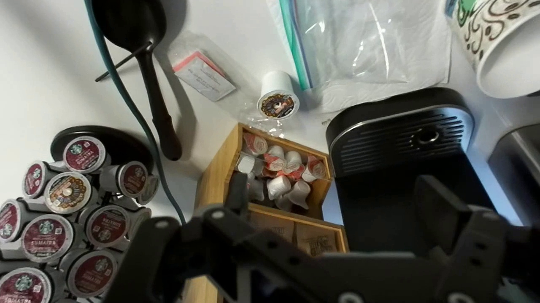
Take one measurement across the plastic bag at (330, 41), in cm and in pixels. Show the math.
True size: about 12.6 cm
Edge pixels: (289, 45), (399, 36)
Size in pixels = sqrt((399 - 289)^2 + (45 - 36)^2) = 110 px
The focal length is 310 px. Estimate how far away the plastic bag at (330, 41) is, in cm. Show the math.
Distance from the camera = focal length * true size / size in pixels = 310 * 12.6 / 110 = 35.5 cm
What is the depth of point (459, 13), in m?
0.291
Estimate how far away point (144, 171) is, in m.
0.440
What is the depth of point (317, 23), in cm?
33.1
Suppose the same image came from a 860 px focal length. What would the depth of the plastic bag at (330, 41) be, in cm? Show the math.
Distance from the camera = focal length * true size / size in pixels = 860 * 12.6 / 110 = 98.5 cm
